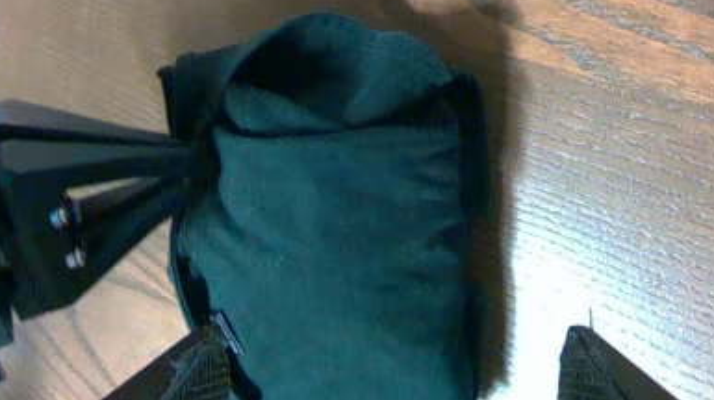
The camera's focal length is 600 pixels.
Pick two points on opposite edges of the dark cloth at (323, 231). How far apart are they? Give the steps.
True size ≈ 12.2 cm
Edge pixels: (174, 239), (468, 225)
Apparent size = √((468 − 174)² + (239 − 225)²) = 294 px
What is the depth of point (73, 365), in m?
0.379
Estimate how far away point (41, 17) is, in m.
0.397
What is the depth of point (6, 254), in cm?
18.2
